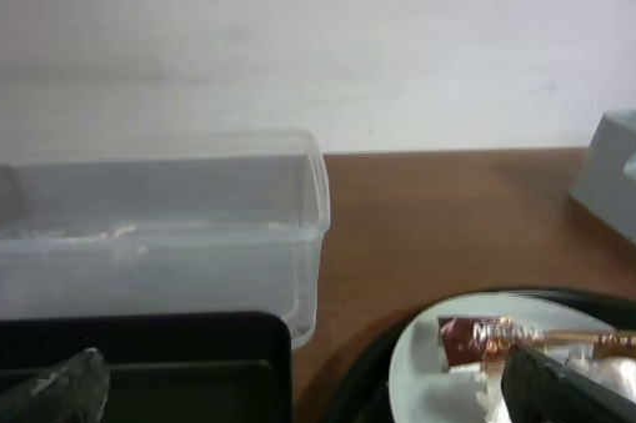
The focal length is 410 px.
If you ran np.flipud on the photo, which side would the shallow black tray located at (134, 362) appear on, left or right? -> Left.
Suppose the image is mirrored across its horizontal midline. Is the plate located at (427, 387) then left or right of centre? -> Right.
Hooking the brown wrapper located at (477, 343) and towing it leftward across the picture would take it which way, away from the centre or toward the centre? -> Toward the centre.
